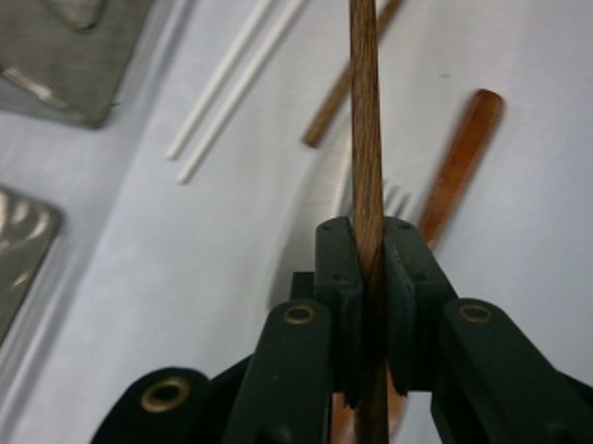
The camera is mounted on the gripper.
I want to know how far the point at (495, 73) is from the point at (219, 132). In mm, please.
137 millimetres
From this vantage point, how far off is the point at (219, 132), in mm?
207 millimetres
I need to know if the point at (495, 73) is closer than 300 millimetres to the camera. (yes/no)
yes
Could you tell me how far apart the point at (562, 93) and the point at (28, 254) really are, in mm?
259 millimetres
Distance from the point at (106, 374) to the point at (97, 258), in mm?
55 millimetres
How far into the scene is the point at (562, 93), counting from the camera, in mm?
172 millimetres
